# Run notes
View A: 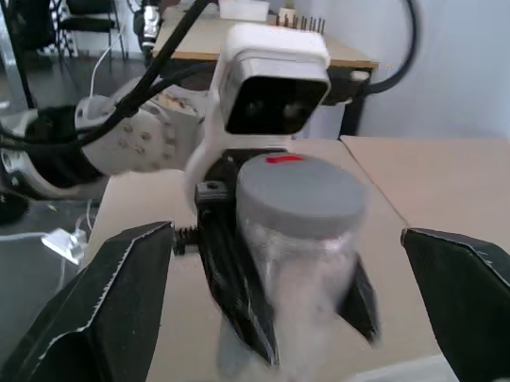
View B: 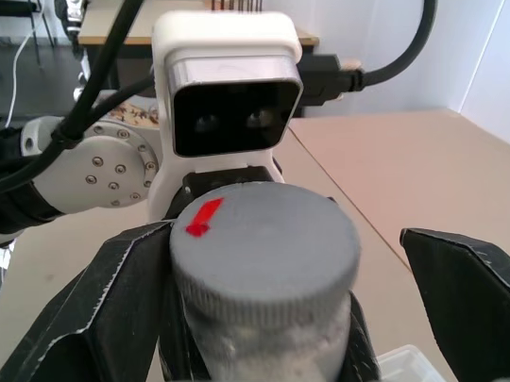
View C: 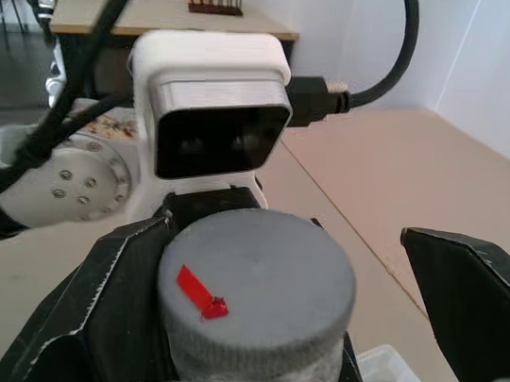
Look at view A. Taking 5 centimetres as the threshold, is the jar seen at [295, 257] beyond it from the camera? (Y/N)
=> Y
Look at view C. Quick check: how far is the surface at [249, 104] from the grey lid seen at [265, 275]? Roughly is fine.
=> about 5 centimetres
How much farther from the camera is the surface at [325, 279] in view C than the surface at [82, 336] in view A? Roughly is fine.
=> 3 centimetres
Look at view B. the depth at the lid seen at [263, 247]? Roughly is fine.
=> about 8 centimetres
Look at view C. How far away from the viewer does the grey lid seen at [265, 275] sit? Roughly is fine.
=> about 8 centimetres
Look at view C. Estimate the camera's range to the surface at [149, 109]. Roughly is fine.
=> about 11 centimetres
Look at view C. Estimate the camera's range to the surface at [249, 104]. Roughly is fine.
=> about 10 centimetres
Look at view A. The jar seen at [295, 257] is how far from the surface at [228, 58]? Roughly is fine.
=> about 8 centimetres
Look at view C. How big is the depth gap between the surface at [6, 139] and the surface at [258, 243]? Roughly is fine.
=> about 10 centimetres
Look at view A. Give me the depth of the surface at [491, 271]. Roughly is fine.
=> about 7 centimetres
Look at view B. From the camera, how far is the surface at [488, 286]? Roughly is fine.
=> about 7 centimetres
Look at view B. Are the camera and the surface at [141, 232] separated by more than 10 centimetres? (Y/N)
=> N
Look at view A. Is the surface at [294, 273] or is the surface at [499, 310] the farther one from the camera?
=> the surface at [294, 273]
